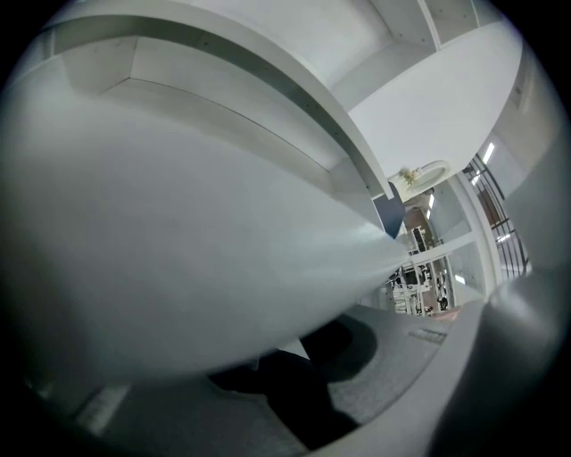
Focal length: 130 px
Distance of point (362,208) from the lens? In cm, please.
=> I'd say 30.0 centimeters.
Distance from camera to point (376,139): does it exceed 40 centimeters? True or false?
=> true
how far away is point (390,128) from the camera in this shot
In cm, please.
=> 63.0 centimeters.
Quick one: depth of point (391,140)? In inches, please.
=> About 28.5 inches from the camera.
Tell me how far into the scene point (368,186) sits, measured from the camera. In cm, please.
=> Looks like 31.8 centimeters.
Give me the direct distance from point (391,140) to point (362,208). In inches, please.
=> ~36.6 inches
